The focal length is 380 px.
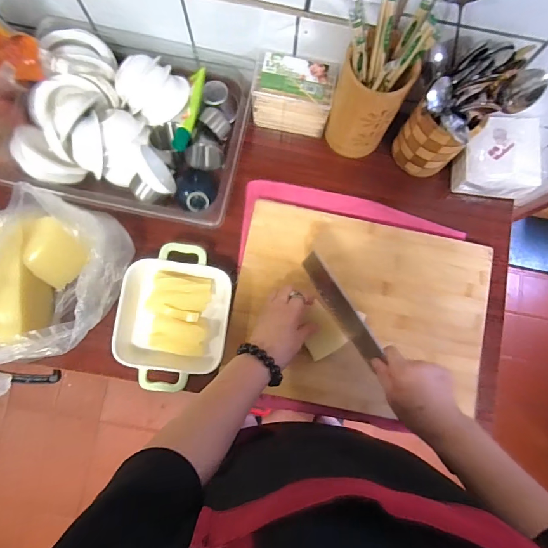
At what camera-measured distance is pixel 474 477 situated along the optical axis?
0.360 m

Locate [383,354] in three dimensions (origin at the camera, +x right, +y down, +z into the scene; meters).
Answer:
(0.128, 0.095, 0.438)

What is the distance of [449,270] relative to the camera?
556 mm

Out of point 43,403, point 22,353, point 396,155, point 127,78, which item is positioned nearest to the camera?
point 22,353

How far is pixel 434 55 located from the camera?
0.468m

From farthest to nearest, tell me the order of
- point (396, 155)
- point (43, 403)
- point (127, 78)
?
point (43, 403) → point (396, 155) → point (127, 78)

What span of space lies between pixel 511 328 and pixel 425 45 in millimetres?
1116

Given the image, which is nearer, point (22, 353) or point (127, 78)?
point (22, 353)

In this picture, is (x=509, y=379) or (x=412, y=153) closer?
(x=412, y=153)

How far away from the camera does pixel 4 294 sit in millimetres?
485

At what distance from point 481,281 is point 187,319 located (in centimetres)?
42.9

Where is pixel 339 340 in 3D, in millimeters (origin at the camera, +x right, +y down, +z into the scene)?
(93, 96, 538)

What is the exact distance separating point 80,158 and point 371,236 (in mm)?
425

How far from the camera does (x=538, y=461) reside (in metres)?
1.160

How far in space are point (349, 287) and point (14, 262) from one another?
449 mm

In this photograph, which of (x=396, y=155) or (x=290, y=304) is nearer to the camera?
(x=290, y=304)

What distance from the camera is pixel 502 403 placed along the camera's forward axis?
1.227 meters

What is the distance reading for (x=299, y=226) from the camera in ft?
1.863

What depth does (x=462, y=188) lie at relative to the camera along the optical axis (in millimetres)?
577

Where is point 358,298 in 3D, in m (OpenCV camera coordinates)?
(0.125, 0.036, 0.553)

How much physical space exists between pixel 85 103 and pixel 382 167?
440 millimetres

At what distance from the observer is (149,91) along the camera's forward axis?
0.551 m

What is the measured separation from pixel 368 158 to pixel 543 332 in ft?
3.446
